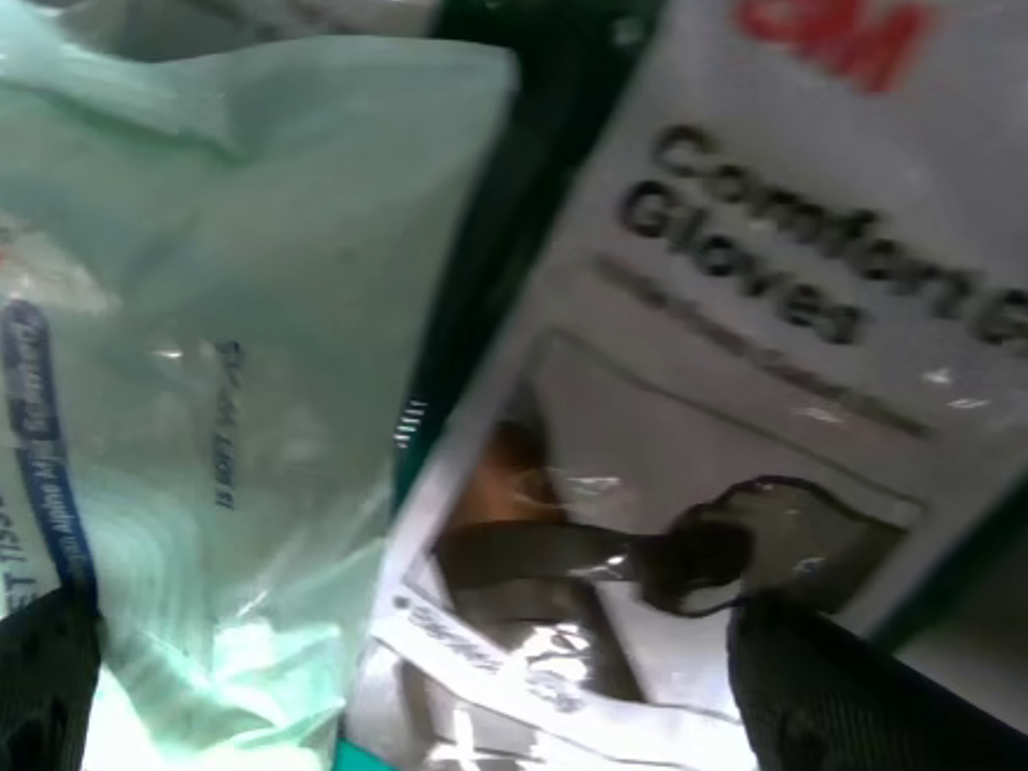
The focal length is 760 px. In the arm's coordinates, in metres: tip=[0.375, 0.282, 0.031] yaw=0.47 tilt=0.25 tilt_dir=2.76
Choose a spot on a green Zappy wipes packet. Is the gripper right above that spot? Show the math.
Green Zappy wipes packet: at (92, 254)
Spot straight below the gripper: (401, 633)
Gap right in the picture ≈ -0.029 m
Gap up in the picture ≈ 0.048 m
Picture right, in the arm's axes = (cos(yaw), sin(yaw)) = (cos(0.47), sin(0.47)) = (0.892, 0.453)
Picture up, in the arm's axes = (-sin(yaw), cos(yaw)) = (-0.453, 0.892)
Move = gap right × picture right + gap up × picture up = -0.029 × (0.892, 0.453) + 0.048 × (-0.453, 0.892) = (-0.048, 0.030) m
New position = tip + move = (0.375, 0.282) + (-0.048, 0.030) = (0.327, 0.312) m
Distance to move = √((-0.048)² + 0.030²) = 0.057 m
Lined up (within 0.02 m)? 0.057 ≥ 0.02, so no
